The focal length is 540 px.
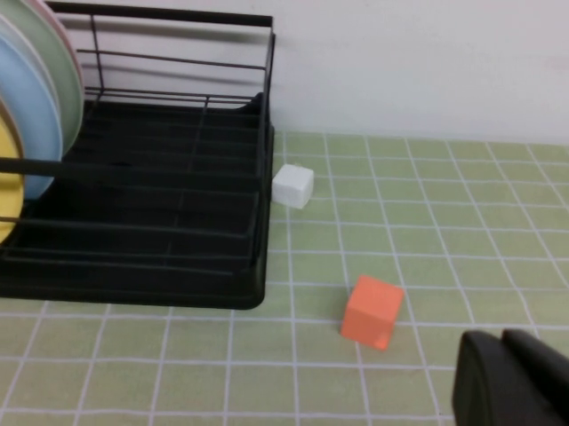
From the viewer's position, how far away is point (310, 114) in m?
0.71

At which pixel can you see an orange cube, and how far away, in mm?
[372, 311], 414 mm

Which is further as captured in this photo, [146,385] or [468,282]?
[468,282]

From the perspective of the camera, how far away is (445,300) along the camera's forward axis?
48.9 centimetres

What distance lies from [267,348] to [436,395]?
0.13 metres

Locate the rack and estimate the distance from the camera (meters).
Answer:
(160, 14), 0.621 meters

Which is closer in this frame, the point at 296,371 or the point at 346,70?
the point at 296,371

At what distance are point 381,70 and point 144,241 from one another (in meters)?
0.37

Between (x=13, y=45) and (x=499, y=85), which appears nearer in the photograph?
(x=13, y=45)

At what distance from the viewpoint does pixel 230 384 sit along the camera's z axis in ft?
1.33

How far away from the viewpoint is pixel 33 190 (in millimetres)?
462

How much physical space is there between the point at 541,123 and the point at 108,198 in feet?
1.86

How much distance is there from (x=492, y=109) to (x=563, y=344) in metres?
0.36

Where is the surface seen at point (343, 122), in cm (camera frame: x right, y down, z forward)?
(8.1, -13.8, 72.4)

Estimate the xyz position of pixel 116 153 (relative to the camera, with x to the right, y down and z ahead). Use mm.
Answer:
(-188, -81, 611)

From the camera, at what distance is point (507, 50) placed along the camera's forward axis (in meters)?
0.67

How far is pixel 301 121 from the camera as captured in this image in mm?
722

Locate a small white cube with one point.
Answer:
[292,185]

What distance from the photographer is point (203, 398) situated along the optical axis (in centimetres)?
39.7

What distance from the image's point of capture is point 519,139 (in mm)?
752
